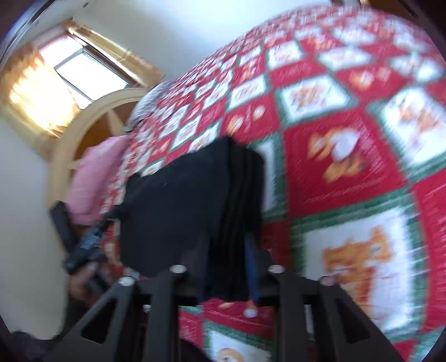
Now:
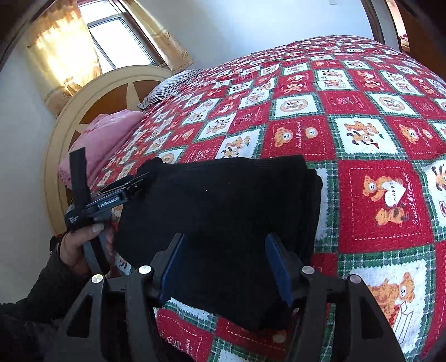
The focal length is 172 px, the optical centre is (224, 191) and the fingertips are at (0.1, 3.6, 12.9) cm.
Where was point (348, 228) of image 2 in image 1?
[297, 191]
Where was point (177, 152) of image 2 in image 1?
[158, 164]
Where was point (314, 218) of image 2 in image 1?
[249, 191]
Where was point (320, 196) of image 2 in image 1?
[264, 168]
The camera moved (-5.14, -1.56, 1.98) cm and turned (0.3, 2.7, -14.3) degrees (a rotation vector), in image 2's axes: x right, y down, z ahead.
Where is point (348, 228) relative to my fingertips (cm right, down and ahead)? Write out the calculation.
In image 1: (297, 191)
Lens distortion: too large to triangulate
Depth ≈ 11.1 cm
Right of the camera ≈ 10.1 cm
Down from the camera ≈ 3.0 cm
Offset = (right, down, depth) - fingertips = (10.1, 3.0, 11.1) - (0.1, 3.6, 12.9) = (10.0, -0.6, -1.8) cm
Between the fingers? no
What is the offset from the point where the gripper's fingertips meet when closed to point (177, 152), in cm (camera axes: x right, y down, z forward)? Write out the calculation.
In image 1: (158, 164)
Lens distortion: too large to triangulate
Depth ≈ 34.6 cm
Right of the camera ≈ -10.0 cm
Down from the camera ≈ -8.3 cm
Offset = (right, down, depth) - fingertips = (-10.0, -8.3, 34.6) - (0.1, 3.6, 12.9) = (-10.1, -11.9, 21.7) cm
Between the fingers? no
